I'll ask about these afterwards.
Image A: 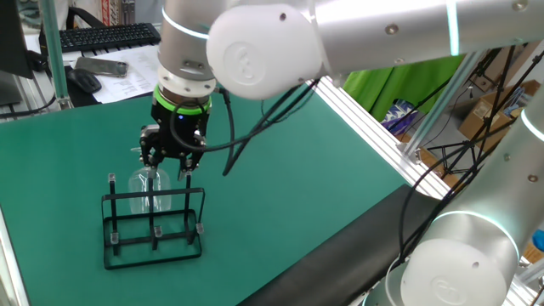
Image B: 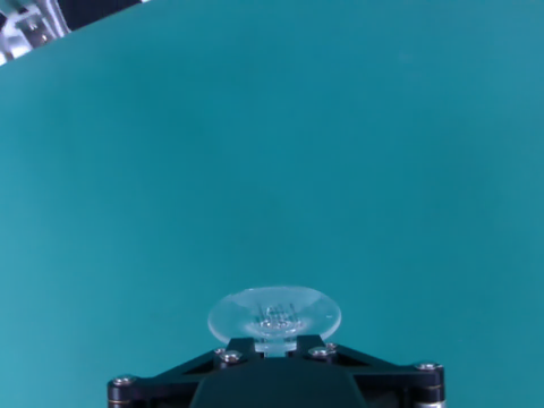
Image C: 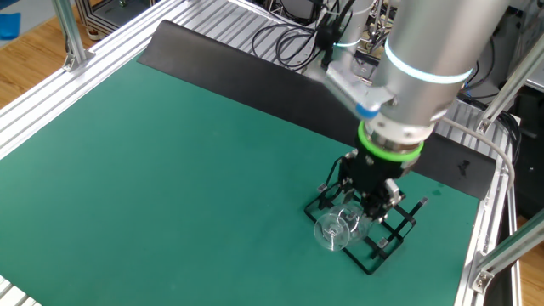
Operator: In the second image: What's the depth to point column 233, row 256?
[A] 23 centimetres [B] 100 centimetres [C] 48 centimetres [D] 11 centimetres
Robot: [C]
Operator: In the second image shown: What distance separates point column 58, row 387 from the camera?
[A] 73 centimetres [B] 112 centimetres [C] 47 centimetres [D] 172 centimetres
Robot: [C]
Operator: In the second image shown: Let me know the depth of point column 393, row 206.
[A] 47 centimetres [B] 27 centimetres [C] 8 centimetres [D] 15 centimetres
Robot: [A]
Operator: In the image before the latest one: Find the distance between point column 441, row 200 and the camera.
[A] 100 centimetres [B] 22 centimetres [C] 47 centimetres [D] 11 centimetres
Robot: [C]
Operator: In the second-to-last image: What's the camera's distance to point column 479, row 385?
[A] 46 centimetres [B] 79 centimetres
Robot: [A]
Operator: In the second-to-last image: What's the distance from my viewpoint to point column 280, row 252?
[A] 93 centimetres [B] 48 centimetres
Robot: [B]
